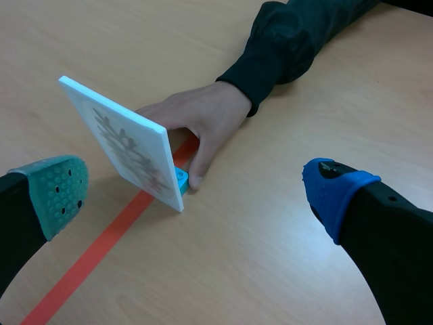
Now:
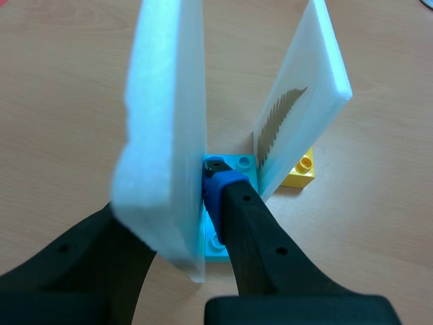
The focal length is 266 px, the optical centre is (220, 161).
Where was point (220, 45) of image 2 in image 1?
[408, 138]
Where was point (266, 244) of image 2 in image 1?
on the gripper
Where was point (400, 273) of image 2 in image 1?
out of view
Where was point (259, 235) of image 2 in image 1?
on the gripper
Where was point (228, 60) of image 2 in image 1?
[413, 153]
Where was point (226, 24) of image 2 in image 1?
[414, 120]
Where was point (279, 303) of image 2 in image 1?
on the gripper
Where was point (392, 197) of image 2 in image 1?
out of view
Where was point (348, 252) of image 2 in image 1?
out of view
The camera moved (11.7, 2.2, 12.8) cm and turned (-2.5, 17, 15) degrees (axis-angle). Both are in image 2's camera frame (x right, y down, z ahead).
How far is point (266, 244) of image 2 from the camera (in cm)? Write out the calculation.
In image 1: it moves with the camera, so can't triangulate
Estimated depth ≈ 6.7 cm
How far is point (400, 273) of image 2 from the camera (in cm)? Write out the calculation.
In image 1: out of view, so can't triangulate
Estimated depth ≈ 17.9 cm
